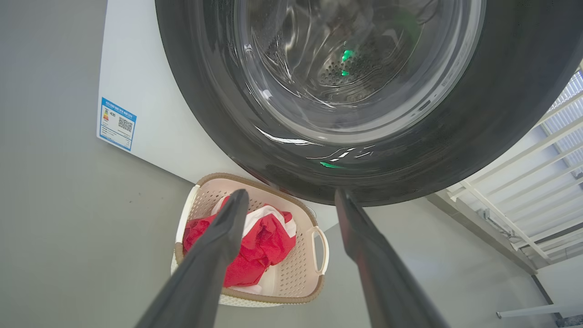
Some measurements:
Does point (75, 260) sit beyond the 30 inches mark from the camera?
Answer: no
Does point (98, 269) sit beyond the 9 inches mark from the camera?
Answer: yes
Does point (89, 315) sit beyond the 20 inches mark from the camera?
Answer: no
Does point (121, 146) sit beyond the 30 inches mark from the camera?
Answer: no
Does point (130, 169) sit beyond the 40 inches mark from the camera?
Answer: no
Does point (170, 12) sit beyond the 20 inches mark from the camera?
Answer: no
